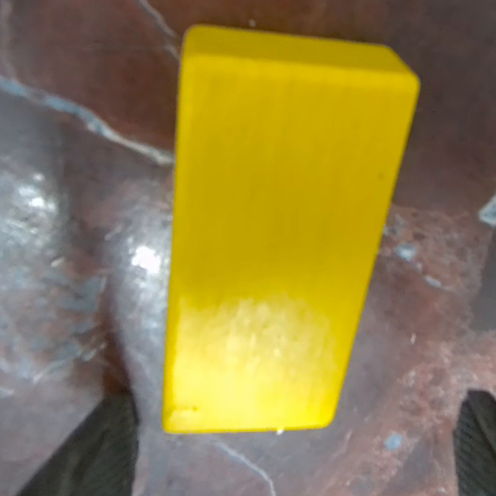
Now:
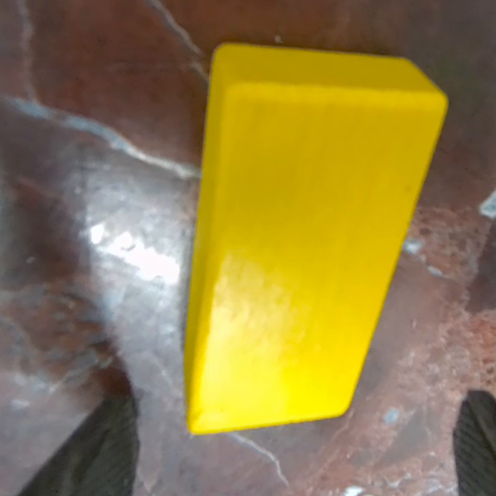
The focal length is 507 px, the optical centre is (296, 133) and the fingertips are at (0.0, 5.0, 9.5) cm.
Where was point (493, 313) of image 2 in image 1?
out of view
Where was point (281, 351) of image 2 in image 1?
[254, 346]
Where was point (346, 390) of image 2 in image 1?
[330, 397]
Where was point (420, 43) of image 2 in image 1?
[402, 32]
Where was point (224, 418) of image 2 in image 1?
[198, 418]
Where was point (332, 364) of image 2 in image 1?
[311, 365]
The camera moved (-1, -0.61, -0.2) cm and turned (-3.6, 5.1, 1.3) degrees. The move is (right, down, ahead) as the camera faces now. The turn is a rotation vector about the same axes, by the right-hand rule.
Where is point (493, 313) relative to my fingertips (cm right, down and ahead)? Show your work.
Same point in image 1: out of view, so can't triangulate
Estimated depth ~ 11.3 cm
Right of the camera ~ 4.4 cm
Down from the camera ~ 3.8 cm
From the fingertips = (right, down, depth) - fingertips = (4.4, 3.8, 11.3) - (0.0, 5.0, 9.5) = (4.4, -1.2, 1.8) cm
Would closing now pinch that exact spot? no
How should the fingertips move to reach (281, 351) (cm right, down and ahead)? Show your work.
Same point in image 1: (254, 346)
Lens distortion: small
Without the rotation = (254, 346) rotated by (3.6, -5.1, -1.3) degrees = (214, 313)
Parallax in x = 214 - 281 = -67 px
Pixels from centre = 214 - 296 = -82 px
Depth = (focal length * move right - pixels from centre * move ahead) / parallax = (507 * (-1) - (-82) * (-0.2)) / (-67) = (-507 - 16.4) / (-67) = -523.4 / (-67) = 7.8 cm
Right of the camera ~ -0.2 cm
Down from the camera ~ 3.1 cm
From the fingertips = (right, down, depth) - fingertips = (-0.2, 3.1, 7.8) - (0.0, 5.0, 9.5) = (-0.2, -1.9, -1.7) cm
Would closing now pinch that exact spot? no
